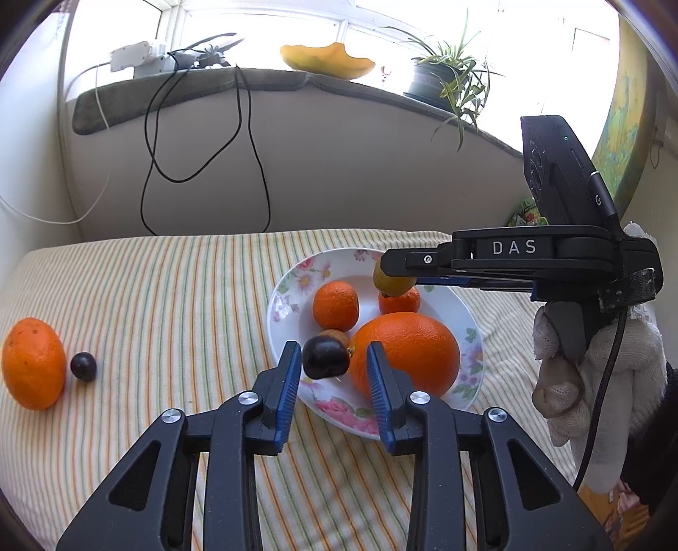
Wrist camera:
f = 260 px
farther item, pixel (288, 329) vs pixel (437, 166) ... pixel (437, 166)
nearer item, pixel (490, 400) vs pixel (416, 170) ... pixel (490, 400)
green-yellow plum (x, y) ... (392, 286)
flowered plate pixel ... (288, 296)
